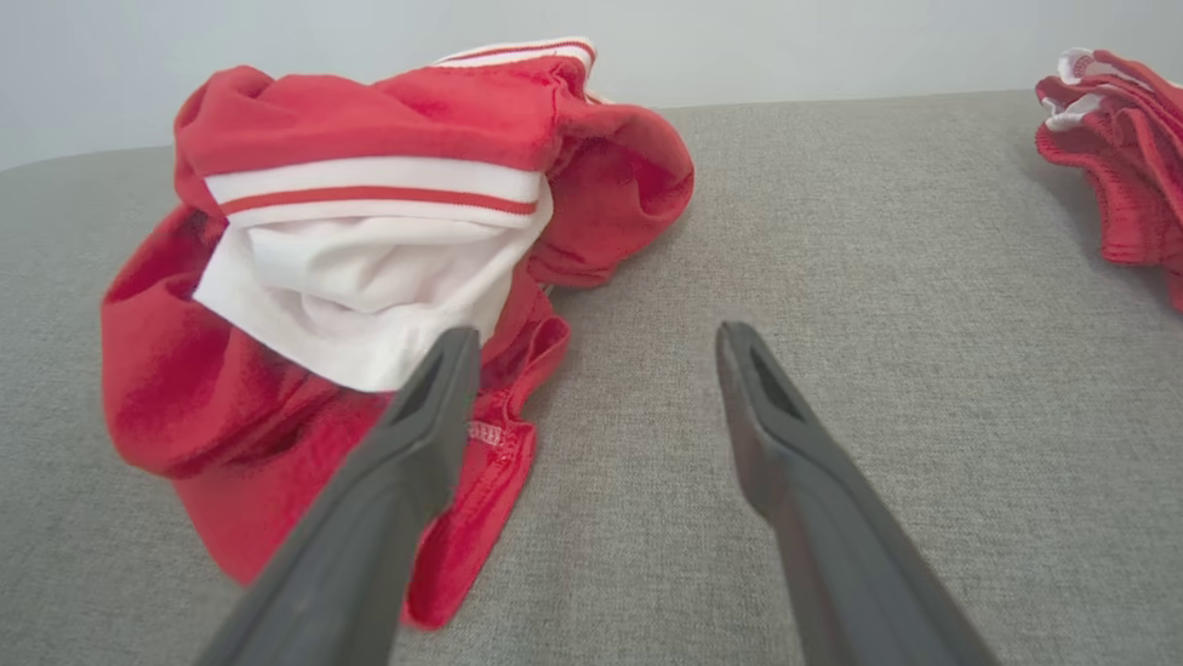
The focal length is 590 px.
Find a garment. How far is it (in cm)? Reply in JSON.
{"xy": [432, 192], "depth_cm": 16.4}
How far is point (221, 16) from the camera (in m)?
0.571
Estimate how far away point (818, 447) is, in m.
0.081
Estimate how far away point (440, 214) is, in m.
0.166
